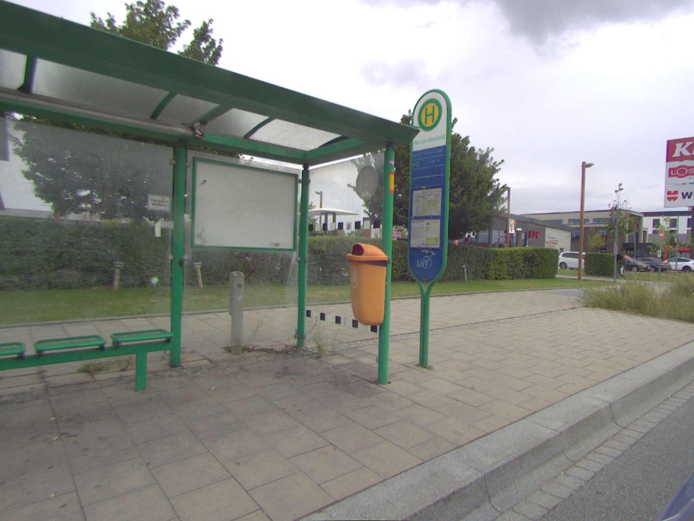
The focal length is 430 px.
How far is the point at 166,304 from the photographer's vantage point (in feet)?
25.4

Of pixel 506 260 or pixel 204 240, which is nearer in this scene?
pixel 204 240

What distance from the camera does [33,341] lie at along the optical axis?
5.16m

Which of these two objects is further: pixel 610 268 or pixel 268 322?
pixel 610 268

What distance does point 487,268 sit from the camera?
18495 mm

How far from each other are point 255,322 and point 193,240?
244cm

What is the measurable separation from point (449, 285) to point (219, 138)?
32.1ft

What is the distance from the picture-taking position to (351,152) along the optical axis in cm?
478

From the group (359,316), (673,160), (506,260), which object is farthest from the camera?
(673,160)

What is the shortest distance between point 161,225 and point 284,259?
8365mm

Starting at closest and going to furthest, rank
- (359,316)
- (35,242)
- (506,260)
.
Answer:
(359,316), (35,242), (506,260)

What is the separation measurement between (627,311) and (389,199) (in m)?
8.30

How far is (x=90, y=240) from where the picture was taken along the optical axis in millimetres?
9497

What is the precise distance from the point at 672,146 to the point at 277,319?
8158 centimetres

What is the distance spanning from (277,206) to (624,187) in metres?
30.4

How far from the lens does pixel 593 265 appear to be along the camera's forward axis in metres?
26.6

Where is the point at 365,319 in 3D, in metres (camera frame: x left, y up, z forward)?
(-0.32, -0.96, 7.27)

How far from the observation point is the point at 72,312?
262 inches

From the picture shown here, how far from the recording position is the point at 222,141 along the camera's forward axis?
4.55m

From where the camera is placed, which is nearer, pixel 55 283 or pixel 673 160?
pixel 55 283

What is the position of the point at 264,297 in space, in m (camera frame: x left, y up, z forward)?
(1.66, -0.73, 8.86)

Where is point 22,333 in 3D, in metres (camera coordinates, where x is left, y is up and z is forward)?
(3.97, -0.86, 5.44)

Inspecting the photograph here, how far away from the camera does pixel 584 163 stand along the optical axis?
21434mm
